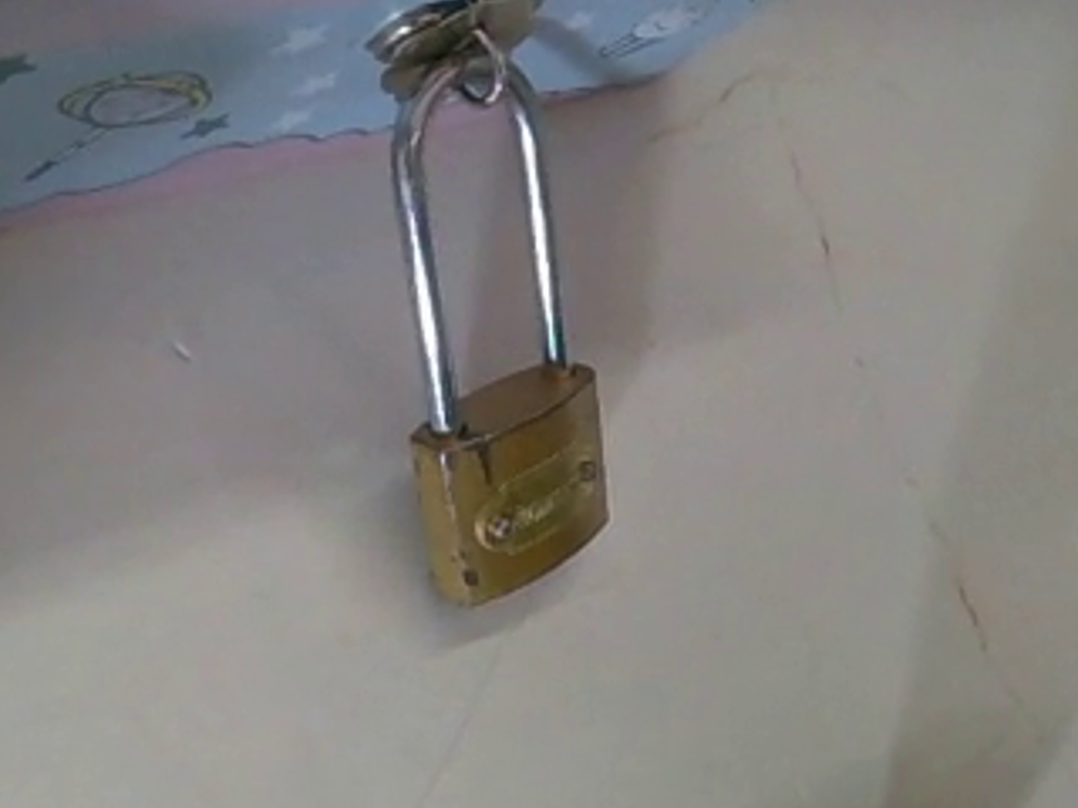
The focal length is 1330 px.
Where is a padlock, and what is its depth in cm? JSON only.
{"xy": [510, 456], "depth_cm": 17.8}
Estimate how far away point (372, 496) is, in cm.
19.0
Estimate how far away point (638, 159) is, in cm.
23.0
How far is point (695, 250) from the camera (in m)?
0.233
